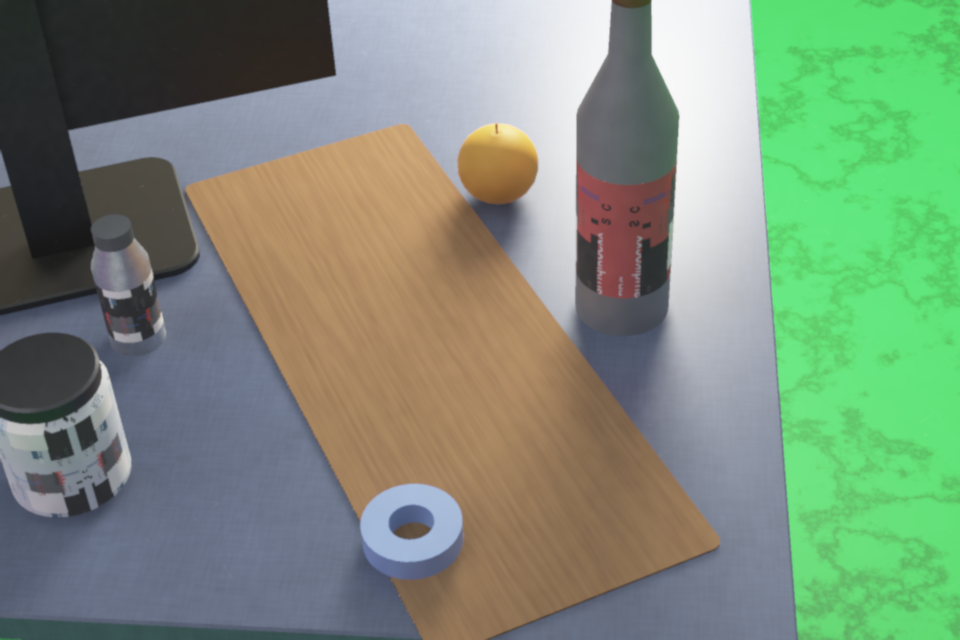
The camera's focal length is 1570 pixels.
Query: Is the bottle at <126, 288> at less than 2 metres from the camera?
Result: yes
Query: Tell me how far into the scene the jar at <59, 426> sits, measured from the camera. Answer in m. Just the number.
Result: 1.07
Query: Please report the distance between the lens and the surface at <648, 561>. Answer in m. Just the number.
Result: 1.08
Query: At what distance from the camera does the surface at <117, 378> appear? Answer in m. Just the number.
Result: 1.24
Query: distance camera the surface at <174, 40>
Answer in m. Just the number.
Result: 1.28
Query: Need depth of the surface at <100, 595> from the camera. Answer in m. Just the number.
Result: 1.07
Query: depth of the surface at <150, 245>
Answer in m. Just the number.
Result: 1.34
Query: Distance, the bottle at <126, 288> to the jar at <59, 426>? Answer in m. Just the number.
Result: 0.17
